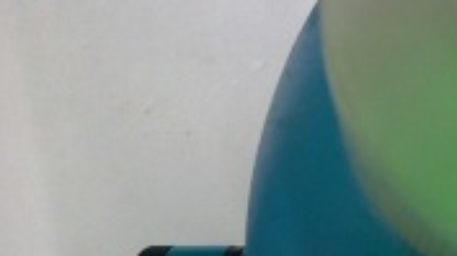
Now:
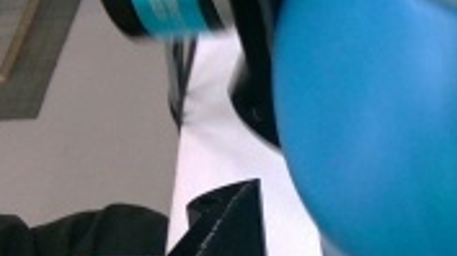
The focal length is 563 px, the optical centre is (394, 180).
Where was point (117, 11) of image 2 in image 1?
moved
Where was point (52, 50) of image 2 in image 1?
out of view
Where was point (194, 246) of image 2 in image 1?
on the gripper
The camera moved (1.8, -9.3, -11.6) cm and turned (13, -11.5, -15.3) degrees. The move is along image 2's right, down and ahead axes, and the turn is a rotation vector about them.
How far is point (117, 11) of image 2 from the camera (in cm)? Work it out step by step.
Same point in image 1: it moved, so can't triangulate
Depth by eye ≈ 8.7 cm
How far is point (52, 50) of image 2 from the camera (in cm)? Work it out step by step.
Same point in image 1: out of view, so can't triangulate
Depth by eye ≈ 152.6 cm
